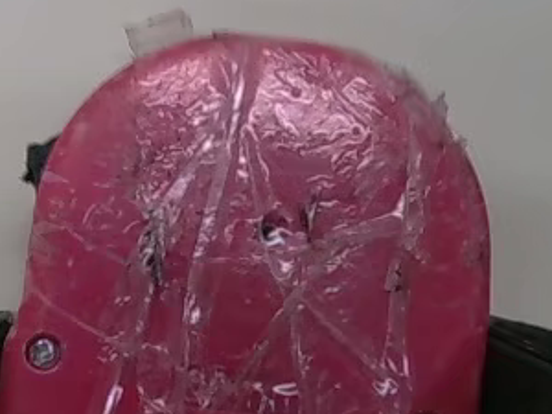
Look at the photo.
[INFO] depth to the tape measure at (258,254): 3in.
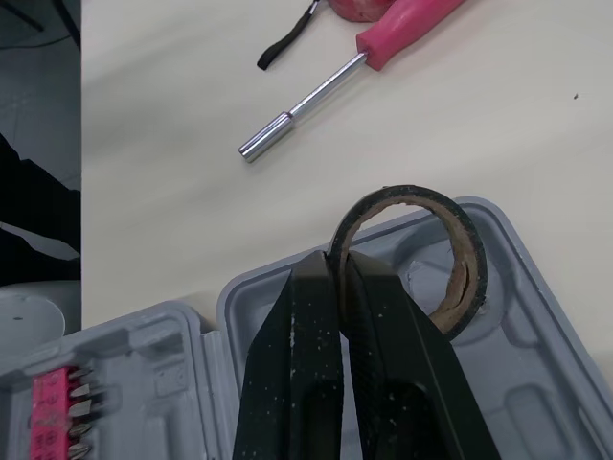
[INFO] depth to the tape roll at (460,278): 4in.
